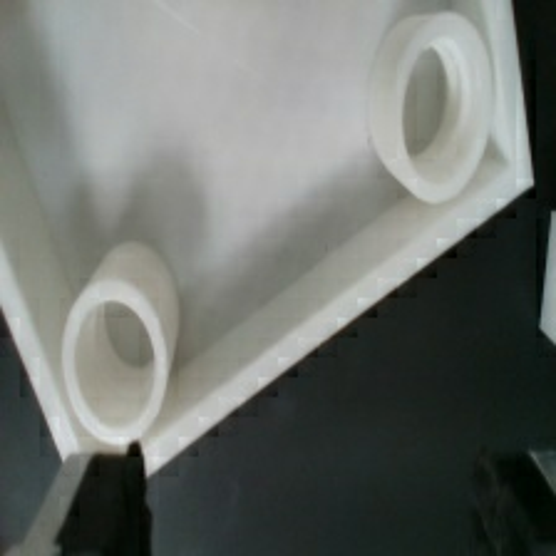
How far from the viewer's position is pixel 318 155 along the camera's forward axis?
147 millimetres

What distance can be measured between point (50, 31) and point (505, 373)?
19.5cm

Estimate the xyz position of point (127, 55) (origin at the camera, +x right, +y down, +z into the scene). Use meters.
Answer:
(-0.053, -0.042, 0.135)

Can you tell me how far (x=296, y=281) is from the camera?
0.152m

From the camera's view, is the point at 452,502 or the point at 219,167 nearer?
the point at 219,167

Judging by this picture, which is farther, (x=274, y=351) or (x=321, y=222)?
(x=321, y=222)

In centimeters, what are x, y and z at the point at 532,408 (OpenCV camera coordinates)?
(11.5, 3.5, 18.0)

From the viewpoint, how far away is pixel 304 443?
6.75 inches

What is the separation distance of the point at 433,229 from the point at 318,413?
0.069 metres

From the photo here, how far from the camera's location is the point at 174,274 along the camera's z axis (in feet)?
0.488

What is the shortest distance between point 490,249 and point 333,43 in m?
0.082

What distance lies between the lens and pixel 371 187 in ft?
0.489

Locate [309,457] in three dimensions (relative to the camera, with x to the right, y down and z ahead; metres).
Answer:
(0.012, 0.046, 0.173)

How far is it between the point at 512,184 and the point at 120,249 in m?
0.131

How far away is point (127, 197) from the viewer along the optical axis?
5.60 inches

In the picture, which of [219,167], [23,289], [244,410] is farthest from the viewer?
[244,410]

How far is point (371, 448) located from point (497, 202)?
0.265ft

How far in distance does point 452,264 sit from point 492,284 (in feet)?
0.063

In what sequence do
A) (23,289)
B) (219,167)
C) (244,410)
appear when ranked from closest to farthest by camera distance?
(23,289) < (219,167) < (244,410)

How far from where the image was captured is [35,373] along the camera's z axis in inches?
4.86

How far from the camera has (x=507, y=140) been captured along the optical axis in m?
0.124

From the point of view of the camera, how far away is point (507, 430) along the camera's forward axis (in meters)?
0.180

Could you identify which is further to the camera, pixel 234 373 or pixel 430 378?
pixel 430 378
